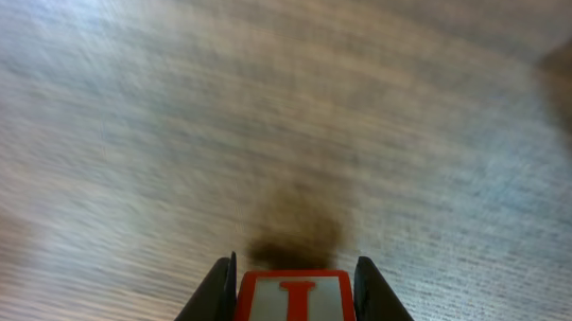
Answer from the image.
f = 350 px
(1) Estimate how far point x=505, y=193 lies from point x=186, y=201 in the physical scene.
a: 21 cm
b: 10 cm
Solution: b
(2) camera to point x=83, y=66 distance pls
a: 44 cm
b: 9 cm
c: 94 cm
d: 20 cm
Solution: b
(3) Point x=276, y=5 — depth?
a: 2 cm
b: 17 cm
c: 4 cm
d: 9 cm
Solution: d
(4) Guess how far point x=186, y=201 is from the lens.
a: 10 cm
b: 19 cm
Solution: a
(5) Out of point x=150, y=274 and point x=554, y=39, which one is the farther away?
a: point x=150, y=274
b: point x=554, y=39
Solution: a
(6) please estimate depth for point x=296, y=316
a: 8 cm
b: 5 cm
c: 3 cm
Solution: a
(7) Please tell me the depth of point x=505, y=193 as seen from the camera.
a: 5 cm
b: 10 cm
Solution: b
